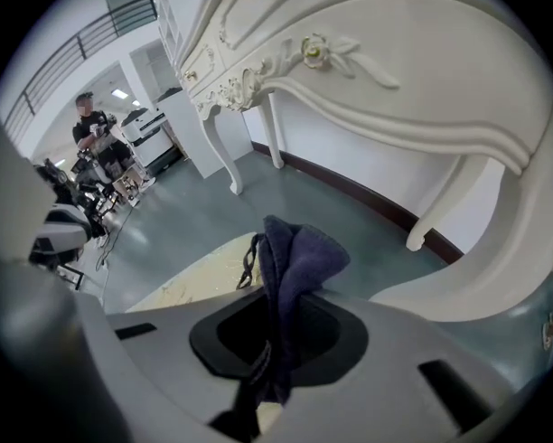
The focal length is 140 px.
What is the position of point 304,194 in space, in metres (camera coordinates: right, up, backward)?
(0.164, 0.159, -0.787)

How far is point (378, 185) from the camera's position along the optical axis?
20.44 inches

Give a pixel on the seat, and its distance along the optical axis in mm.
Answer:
(193, 279), 138 mm

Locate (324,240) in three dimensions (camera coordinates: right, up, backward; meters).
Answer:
(0.037, -0.015, -0.101)

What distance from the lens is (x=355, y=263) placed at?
0.505 meters

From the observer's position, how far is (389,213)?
53.0 cm

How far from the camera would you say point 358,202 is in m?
0.659

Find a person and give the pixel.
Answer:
(93, 127)

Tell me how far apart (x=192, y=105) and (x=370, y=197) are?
138.6cm

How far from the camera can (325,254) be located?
0.095 meters

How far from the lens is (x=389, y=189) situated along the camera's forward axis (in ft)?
1.567

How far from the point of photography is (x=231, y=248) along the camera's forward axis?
158 millimetres

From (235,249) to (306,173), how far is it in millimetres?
846

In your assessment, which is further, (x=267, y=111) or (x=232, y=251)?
(x=267, y=111)

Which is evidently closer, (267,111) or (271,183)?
(267,111)

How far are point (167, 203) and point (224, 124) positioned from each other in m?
0.924

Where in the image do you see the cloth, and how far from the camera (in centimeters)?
(296, 256), 9.9 centimeters

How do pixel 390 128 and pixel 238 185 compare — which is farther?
pixel 238 185

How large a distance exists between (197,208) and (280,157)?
2.399 feet

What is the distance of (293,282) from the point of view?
88 millimetres
